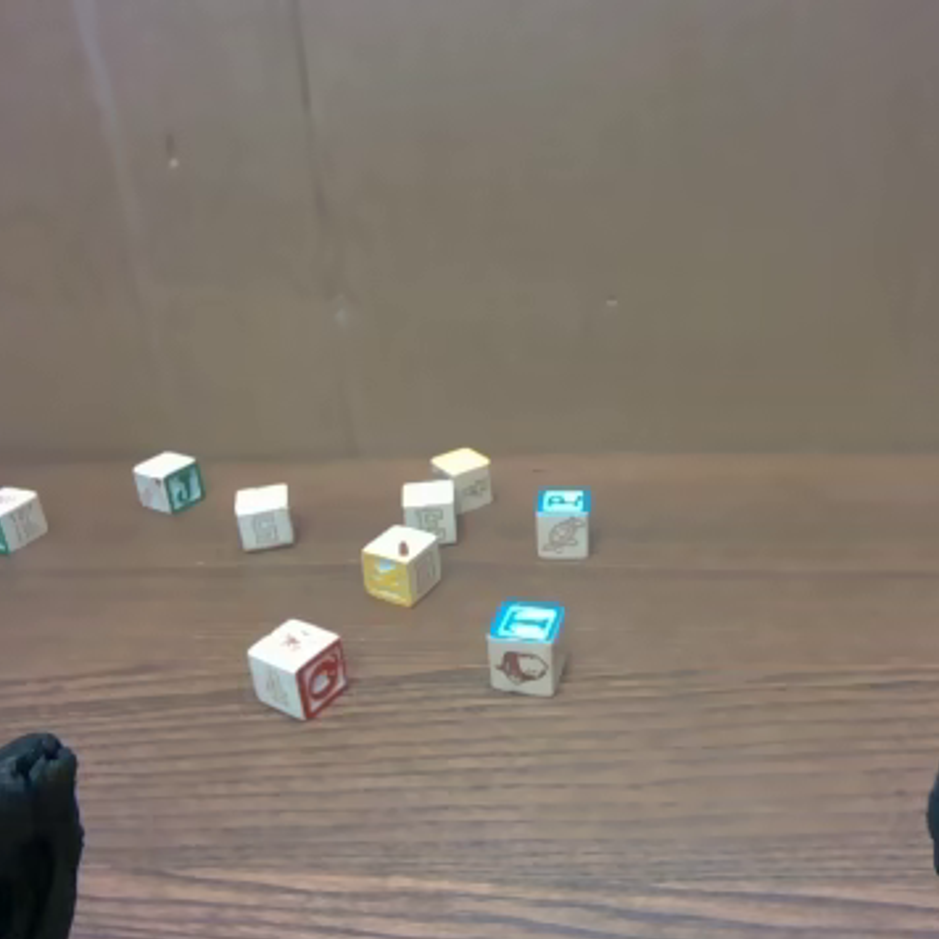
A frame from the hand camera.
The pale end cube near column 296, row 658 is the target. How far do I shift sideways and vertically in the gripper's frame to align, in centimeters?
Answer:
left 10.2 cm, down 16.0 cm
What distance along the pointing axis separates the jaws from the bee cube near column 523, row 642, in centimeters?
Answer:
24.3 cm
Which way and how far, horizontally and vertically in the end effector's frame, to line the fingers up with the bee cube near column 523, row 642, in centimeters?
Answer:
left 0.2 cm, down 15.6 cm
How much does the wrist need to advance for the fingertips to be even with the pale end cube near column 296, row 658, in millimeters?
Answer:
235 mm
